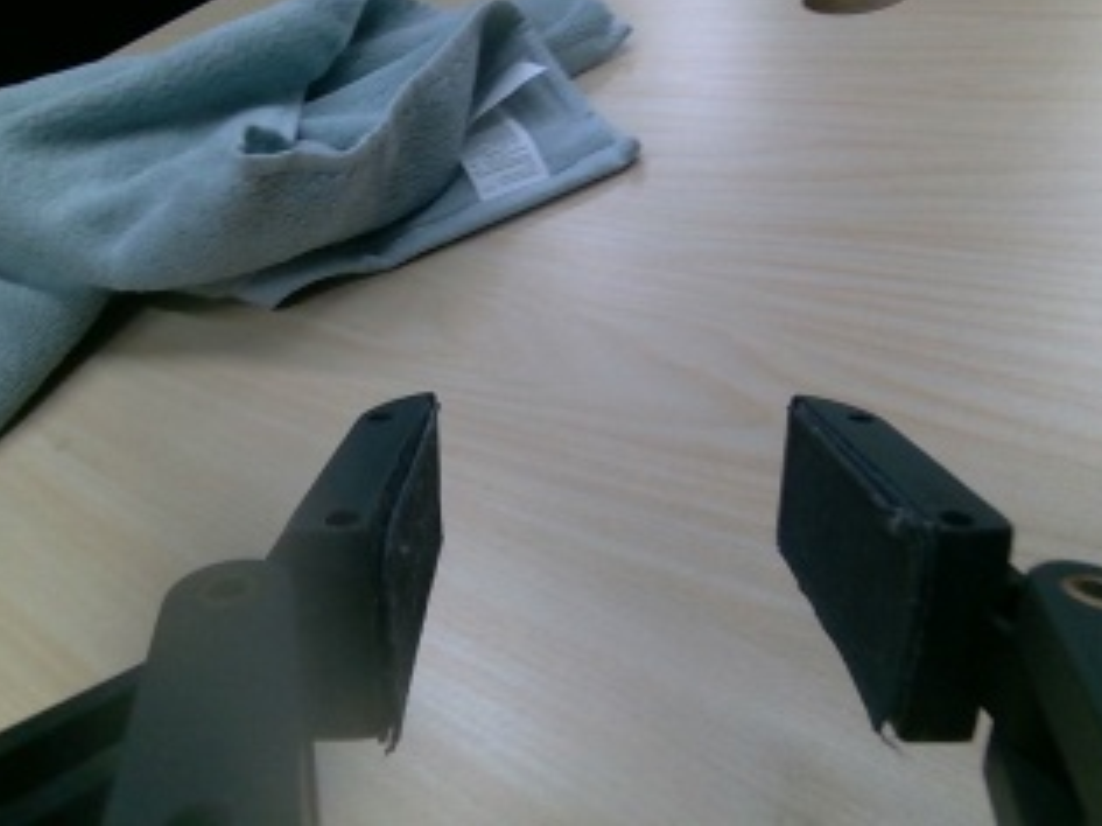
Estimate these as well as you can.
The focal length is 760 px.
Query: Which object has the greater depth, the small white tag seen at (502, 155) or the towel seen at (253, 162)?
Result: small white tag
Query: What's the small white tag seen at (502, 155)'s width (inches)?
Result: 1.2
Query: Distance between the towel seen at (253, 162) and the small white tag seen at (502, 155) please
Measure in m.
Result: 0.101
